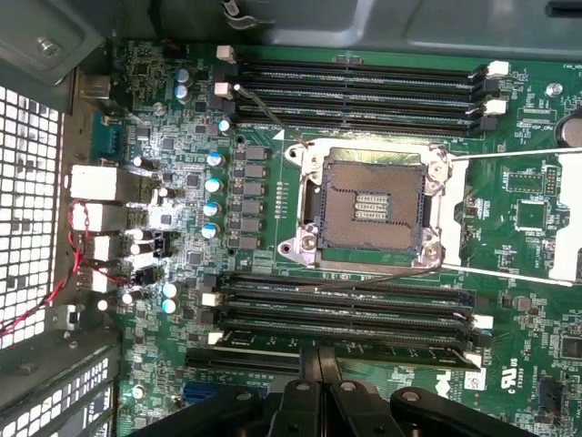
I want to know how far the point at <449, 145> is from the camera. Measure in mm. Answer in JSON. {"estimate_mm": 207}
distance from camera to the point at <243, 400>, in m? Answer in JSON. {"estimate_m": 0.096}
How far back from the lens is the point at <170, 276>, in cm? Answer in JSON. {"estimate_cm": 21.5}
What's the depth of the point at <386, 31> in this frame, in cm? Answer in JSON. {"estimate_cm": 19.0}
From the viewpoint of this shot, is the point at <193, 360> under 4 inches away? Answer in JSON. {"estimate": false}
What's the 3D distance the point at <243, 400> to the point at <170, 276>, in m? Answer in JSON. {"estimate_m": 0.134}
